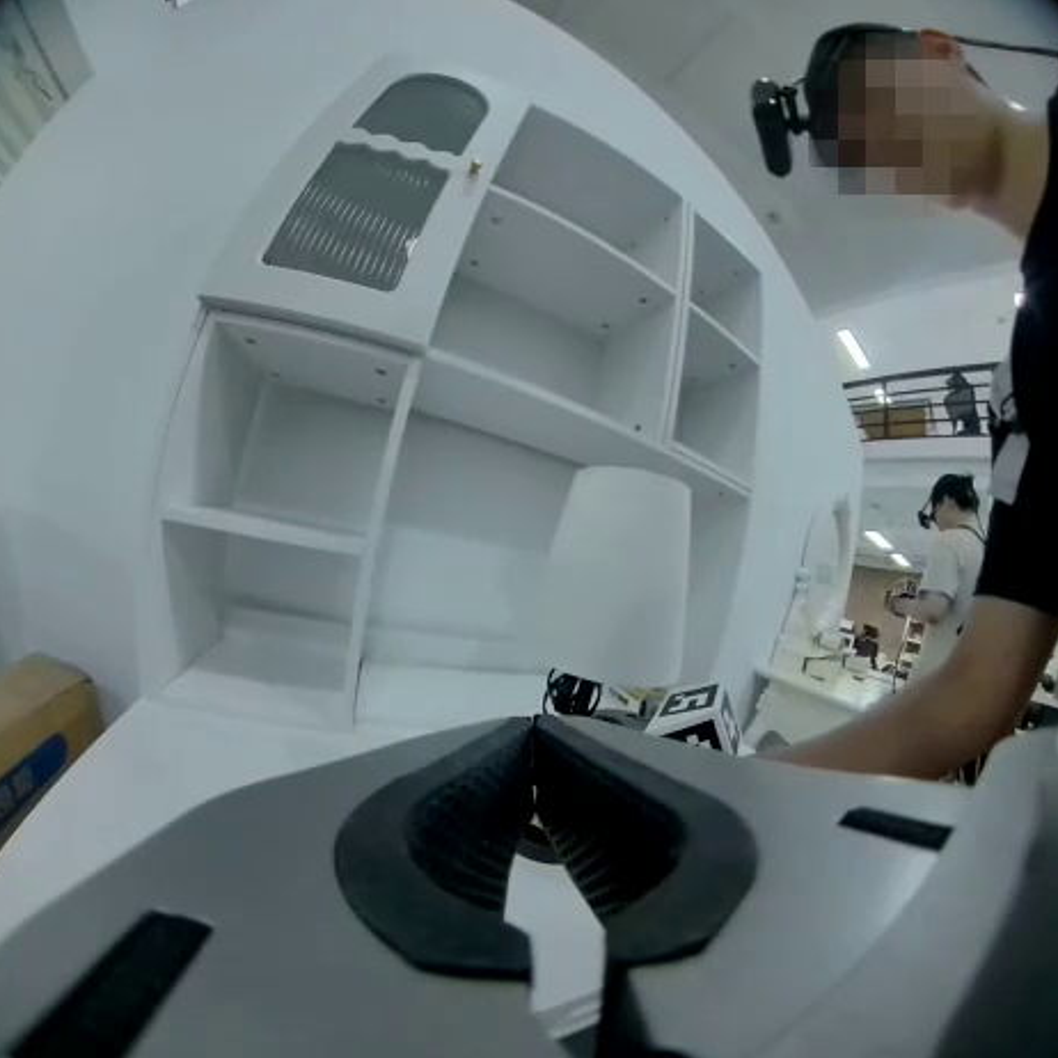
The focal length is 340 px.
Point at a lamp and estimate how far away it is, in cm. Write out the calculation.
Location: (619, 564)
Endpoints: (605, 683), (625, 468)
Size in the image = √((625 − 605)² + (683 − 468)²) = 216 px
Physical size ≈ 17.7 cm
Depth = focal length × physical size ÷ size in the image = 340 × 17.7 ÷ 216 = 27.9 cm
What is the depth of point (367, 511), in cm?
59.3
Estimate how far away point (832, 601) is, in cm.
158.6
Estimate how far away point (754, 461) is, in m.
0.671
